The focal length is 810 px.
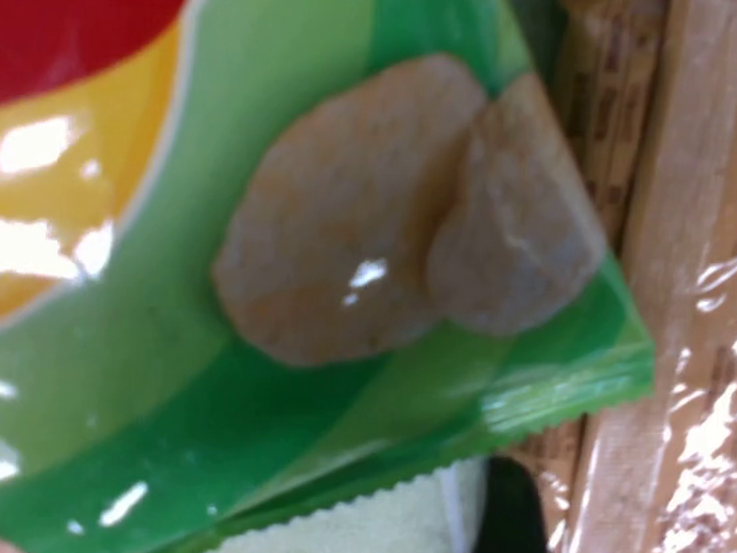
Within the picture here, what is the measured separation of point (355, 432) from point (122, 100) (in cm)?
4.6

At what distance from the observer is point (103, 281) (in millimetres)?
72

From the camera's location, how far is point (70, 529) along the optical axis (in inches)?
3.27

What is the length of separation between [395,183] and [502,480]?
0.046 m

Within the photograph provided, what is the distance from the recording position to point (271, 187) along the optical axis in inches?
2.96

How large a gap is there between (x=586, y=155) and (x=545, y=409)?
35mm

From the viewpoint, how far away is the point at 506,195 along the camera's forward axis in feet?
0.291

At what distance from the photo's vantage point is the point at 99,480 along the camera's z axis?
3.19 inches

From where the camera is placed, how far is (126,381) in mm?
77

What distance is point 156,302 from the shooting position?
0.075m

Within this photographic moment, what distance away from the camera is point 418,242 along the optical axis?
8.4 centimetres

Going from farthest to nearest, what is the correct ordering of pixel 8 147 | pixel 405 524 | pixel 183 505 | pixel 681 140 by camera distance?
pixel 405 524 > pixel 681 140 > pixel 183 505 > pixel 8 147

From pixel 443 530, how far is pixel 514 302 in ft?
0.245

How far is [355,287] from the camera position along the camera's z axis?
0.084 metres

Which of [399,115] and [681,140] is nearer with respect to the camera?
[399,115]

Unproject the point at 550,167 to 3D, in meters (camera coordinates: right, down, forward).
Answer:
(0.021, -0.012, 0.092)

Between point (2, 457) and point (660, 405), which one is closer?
point (2, 457)

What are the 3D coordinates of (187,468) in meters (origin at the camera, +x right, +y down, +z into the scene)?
(-0.019, 0.020, 0.085)

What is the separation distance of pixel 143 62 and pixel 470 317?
0.148 ft

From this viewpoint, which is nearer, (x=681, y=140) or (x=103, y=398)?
(x=103, y=398)

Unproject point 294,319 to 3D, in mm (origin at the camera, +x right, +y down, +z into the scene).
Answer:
(-8, 4, 82)

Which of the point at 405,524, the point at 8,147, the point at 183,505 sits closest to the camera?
the point at 8,147
